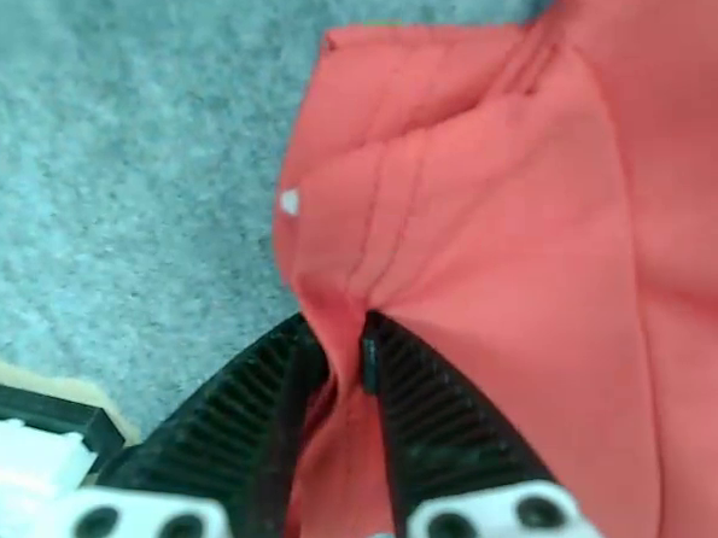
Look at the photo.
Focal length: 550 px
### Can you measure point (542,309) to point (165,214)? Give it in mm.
Approximately 77 mm

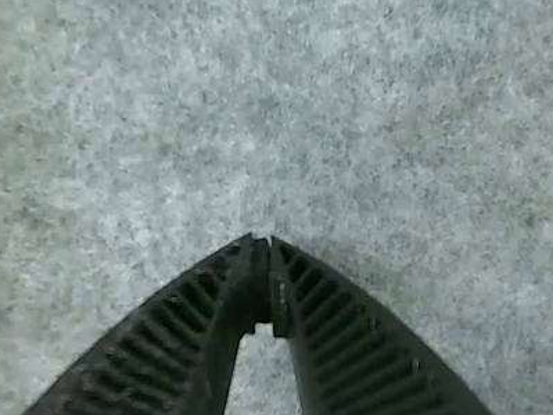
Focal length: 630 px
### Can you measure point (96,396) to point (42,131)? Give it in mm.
Approximately 61 mm

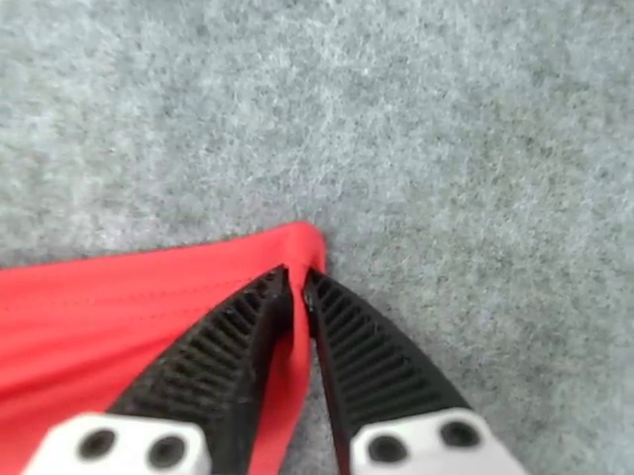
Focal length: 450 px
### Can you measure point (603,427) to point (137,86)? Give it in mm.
Approximately 172 mm

